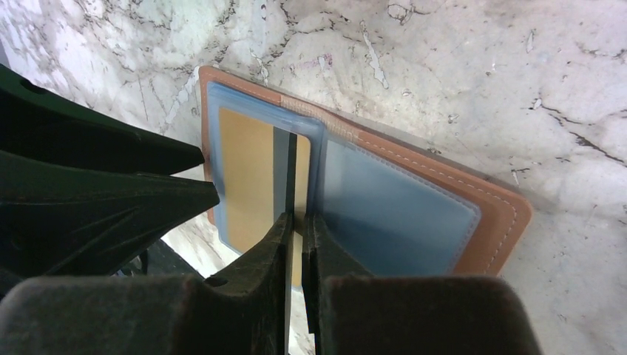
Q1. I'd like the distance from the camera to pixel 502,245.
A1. about 9.9 centimeters

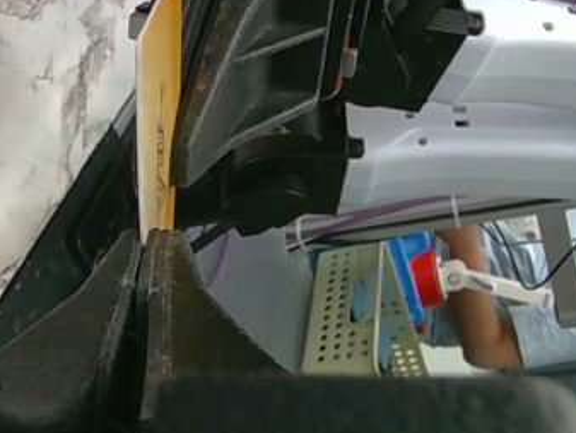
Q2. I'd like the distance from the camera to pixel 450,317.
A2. about 159.0 centimeters

